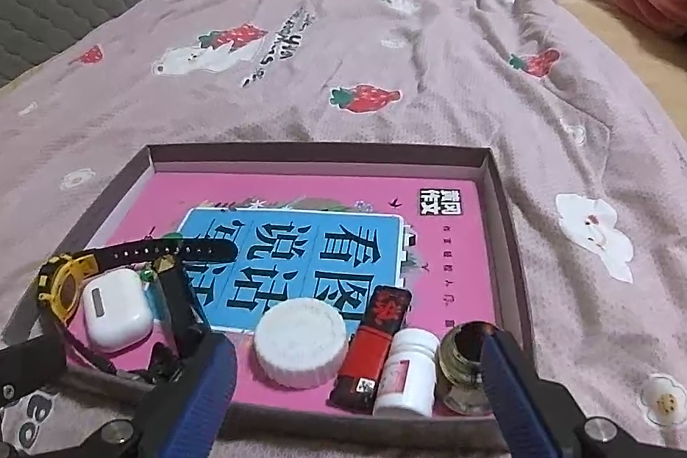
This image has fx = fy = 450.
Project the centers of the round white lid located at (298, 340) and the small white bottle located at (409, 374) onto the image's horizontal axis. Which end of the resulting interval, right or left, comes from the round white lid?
left

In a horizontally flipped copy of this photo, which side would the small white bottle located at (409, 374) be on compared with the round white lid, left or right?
left

